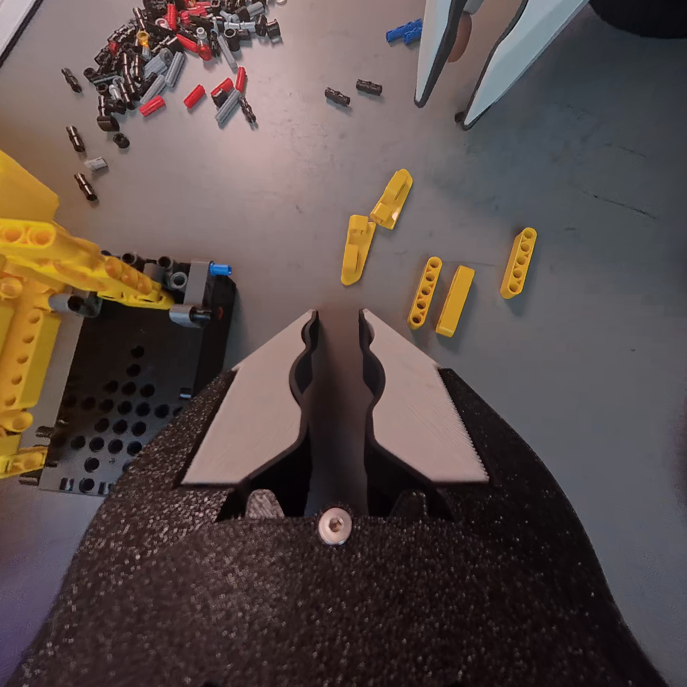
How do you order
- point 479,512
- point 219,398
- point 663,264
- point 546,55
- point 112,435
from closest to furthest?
point 479,512, point 219,398, point 112,435, point 663,264, point 546,55

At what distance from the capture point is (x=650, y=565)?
132mm

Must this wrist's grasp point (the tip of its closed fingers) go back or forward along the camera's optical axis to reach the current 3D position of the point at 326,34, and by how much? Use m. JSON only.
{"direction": "forward", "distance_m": 0.038}

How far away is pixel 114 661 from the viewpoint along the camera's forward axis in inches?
1.50

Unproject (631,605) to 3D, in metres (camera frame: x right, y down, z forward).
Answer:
(0.129, 0.117, 0.129)

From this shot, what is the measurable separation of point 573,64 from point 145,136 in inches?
10.73

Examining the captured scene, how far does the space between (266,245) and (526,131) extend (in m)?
0.17

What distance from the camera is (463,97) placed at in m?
0.18

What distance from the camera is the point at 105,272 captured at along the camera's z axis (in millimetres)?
93

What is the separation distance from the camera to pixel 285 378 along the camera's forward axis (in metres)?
0.09

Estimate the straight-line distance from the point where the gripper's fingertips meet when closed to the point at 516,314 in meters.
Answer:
0.09

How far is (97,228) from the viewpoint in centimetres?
16.6

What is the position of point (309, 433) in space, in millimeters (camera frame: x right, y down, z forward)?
(-17, 45, 145)

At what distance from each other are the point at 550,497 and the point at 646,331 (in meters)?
0.15

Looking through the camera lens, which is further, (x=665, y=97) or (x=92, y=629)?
(x=665, y=97)

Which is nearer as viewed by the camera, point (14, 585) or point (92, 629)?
point (92, 629)

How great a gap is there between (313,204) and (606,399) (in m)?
0.19

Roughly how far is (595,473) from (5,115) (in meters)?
0.40

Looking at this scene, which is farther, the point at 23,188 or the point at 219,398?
the point at 23,188

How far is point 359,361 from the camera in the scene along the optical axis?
152mm

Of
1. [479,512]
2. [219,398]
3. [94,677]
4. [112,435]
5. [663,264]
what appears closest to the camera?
[94,677]

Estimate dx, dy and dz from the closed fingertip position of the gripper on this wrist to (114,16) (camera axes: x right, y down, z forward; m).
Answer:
(-0.155, -0.207, 0.042)

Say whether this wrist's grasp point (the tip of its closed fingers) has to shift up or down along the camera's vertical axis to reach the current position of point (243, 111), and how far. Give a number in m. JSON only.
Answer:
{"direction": "up", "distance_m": 0.128}

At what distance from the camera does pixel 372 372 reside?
0.11 meters

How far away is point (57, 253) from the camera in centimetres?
8.0

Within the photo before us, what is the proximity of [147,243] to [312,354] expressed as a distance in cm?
11.5

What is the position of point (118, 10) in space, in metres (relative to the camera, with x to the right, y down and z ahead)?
(-0.153, -0.226, 0.196)
